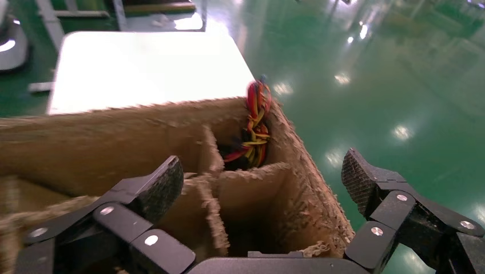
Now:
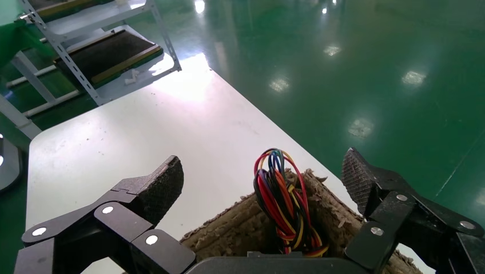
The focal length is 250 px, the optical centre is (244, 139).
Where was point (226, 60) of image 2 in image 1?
[245, 44]
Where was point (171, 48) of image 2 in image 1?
[205, 11]
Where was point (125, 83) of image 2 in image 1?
[152, 23]
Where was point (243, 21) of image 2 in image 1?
[275, 16]
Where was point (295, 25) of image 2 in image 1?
[318, 40]
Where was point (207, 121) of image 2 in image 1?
[216, 79]
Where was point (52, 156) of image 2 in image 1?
[82, 53]
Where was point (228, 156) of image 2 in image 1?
hidden
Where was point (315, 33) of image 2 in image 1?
[332, 55]
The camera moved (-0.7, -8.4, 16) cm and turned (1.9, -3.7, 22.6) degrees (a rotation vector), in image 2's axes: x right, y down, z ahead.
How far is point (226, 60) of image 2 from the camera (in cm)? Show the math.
Match in image 1: (245, 44)
Lens distortion: small
Without the rotation = (245, 44) rotated by (-1.9, 3.7, -22.6) degrees = (226, 57)
Disparity in y = 57 - 60 = -3 px, too small to triangulate
Depth ≈ 220.4 cm
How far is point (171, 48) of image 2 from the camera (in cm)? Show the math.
Match in image 1: (205, 11)
Lens distortion: small
Without the rotation = (205, 11) rotated by (-1.9, 3.7, -22.6) degrees = (178, 44)
Disparity in x = 178 - 171 = 7 px, too small to triangulate
Depth ≈ 141.6 cm
